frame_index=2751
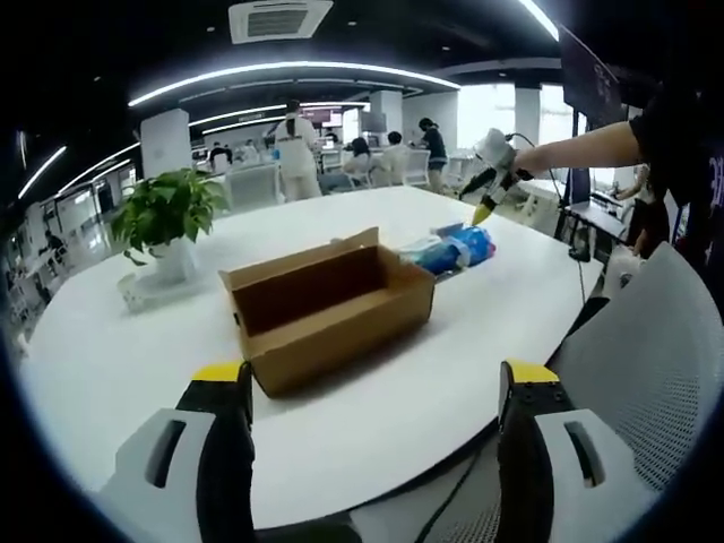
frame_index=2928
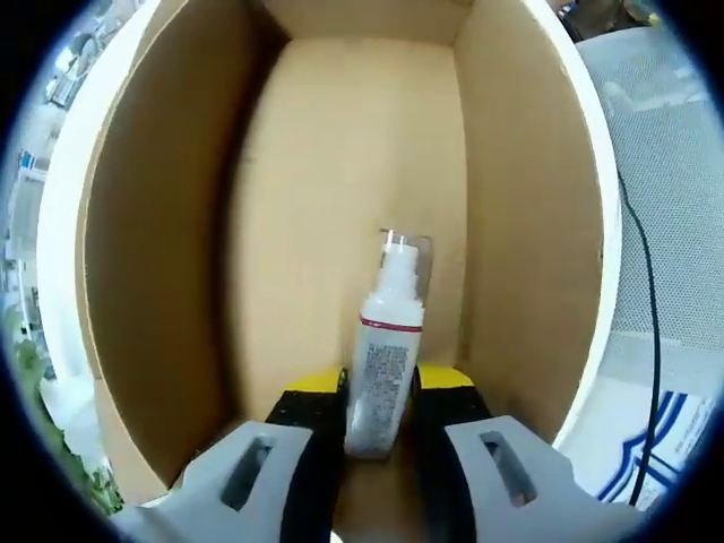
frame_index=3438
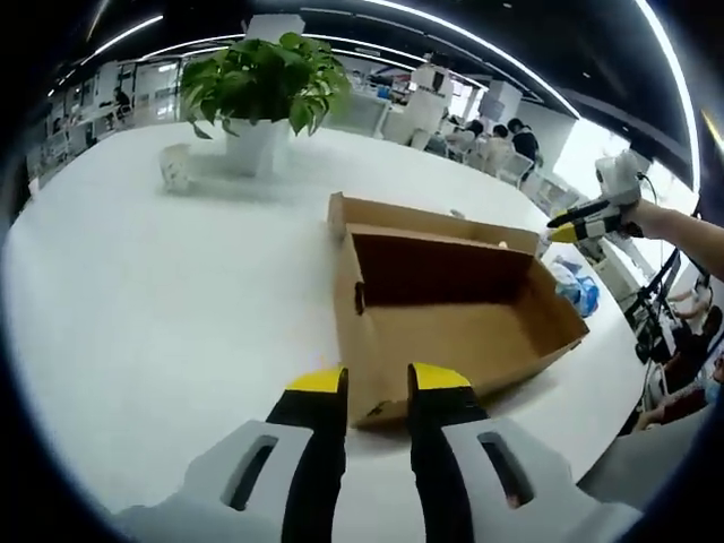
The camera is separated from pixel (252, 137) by 0.367 m.
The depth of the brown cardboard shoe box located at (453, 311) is 0.299 m.
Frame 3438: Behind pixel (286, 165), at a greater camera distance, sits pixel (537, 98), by 3.650 m.
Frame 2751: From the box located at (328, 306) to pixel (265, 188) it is 1.685 m.
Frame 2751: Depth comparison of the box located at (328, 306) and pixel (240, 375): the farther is the box located at (328, 306).
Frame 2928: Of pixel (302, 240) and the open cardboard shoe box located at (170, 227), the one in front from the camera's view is the open cardboard shoe box located at (170, 227).
